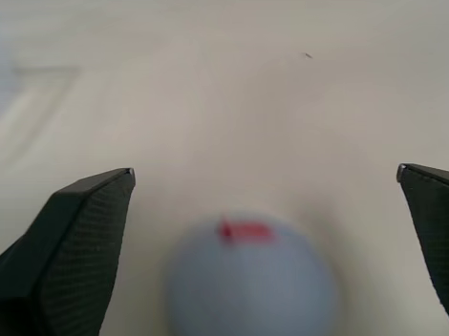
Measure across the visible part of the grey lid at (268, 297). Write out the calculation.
Real size: about 5.7 cm
Endpoints: (164, 297), (338, 297)
Apparent size = 338 - 164 = 174 px
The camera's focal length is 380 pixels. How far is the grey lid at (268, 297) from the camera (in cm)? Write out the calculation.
Depth = focal length * real size / apparent size = 380 * 5.7 / 174 = 12.4 cm
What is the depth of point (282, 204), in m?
0.156
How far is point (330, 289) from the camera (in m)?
0.123
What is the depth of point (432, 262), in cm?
8.6
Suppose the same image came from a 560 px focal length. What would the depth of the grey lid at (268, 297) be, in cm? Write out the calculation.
Depth = focal length * real size / apparent size = 560 * 5.7 / 174 = 18.3 cm
